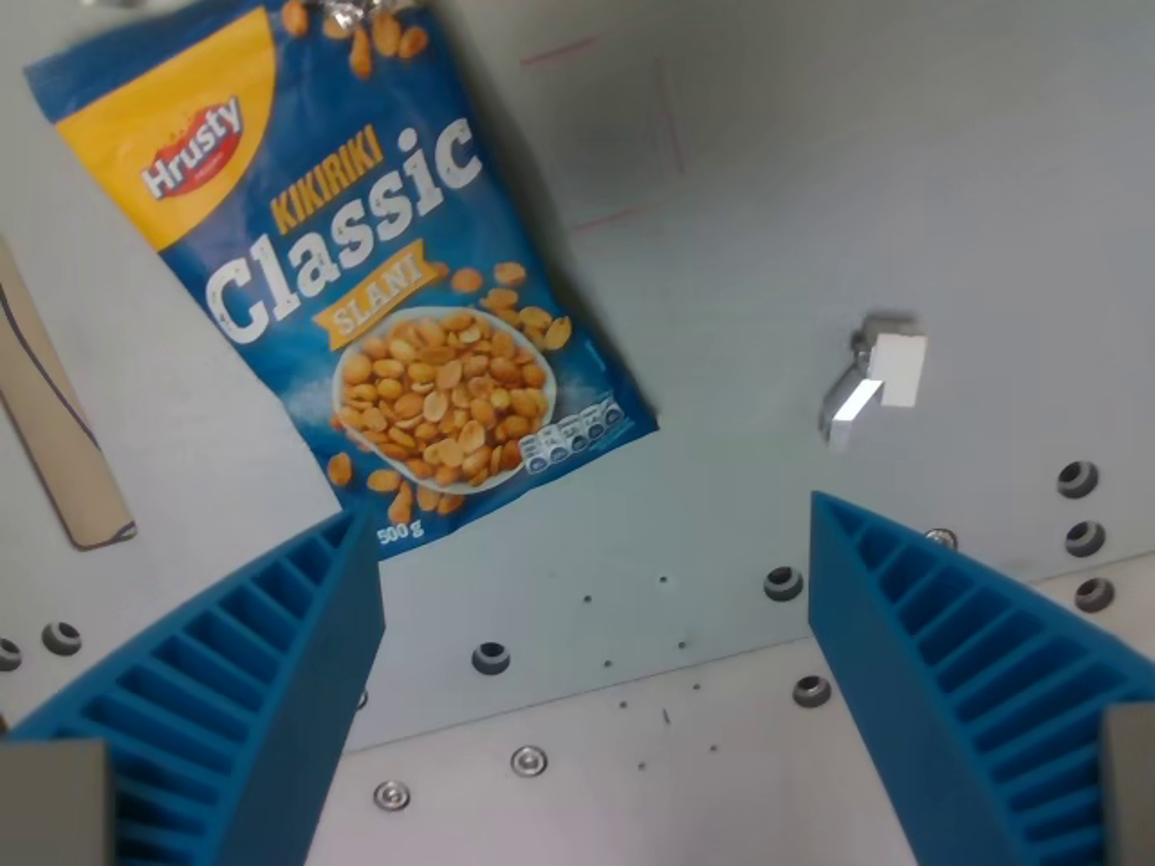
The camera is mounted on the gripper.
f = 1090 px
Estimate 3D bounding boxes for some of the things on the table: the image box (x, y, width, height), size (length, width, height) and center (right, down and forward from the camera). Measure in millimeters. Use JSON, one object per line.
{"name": "white metal latch", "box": [819, 316, 109, 137], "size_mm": [57, 30, 21], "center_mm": [123, -21, 457]}

